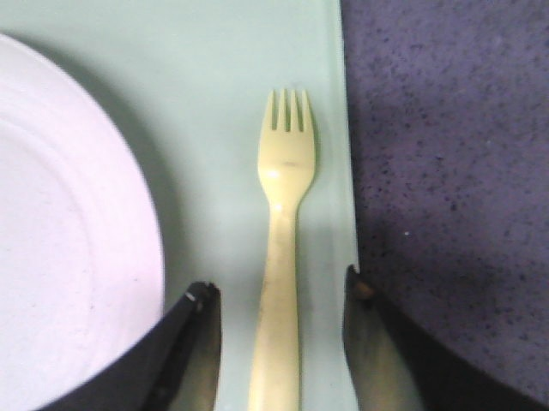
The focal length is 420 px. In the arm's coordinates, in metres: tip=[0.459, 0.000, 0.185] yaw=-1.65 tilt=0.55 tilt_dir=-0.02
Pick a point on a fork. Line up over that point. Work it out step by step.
Fork: pixel (286, 149)
Where the gripper would land: (286, 298)
Offset right in the picture ≈ 0.002 m
Offset up in the picture ≈ 0.065 m
Picture right, in the arm's axes = (cos(yaw), sin(yaw)) = (cos(-1.65), sin(-1.65)) = (-0.079, -0.997)
Picture up, in the arm's axes = (-sin(yaw), cos(yaw)) = (0.997, -0.079)
Move = offset right * picture right + offset up * picture up = 0.002 * (-0.079, -0.997) + 0.065 * (0.997, -0.079) = (0.065, -0.007) m
Target = tip + move = (0.459, 0.000) + (0.065, -0.007) = (0.524, -0.007) m
Length of the move = sqrt(0.065^2 + (-0.007)^2) = 0.065 m
Lined up to begin with (within 0.02 m)? 0.065 >= 0.02, so no
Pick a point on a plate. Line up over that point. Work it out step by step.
Plate: pixel (82, 276)
Where the gripper would land: (286, 298)
Offset right in the picture ≈ -0.089 m
Offset up in the picture ≈ 0.011 m
Picture right, in the arm's axes = (cos(yaw), sin(yaw)) = (cos(-1.65), sin(-1.65)) = (-0.079, -0.997)
Picture up, in the arm's axes = (-sin(yaw), cos(yaw)) = (0.997, -0.079)
Move = offset right * picture right + offset up * picture up = -0.089 * (-0.079, -0.997) + 0.011 * (0.997, -0.079) = (0.018, 0.088) m
Target = tip + move = (0.459, 0.000) + (0.018, 0.088) = (0.477, 0.088) m
Length of the move = sqrt(0.018^2 + 0.088^2) = 0.090 m
Lined up to begin with (within 0.02 m)? 0.090 >= 0.02, so no
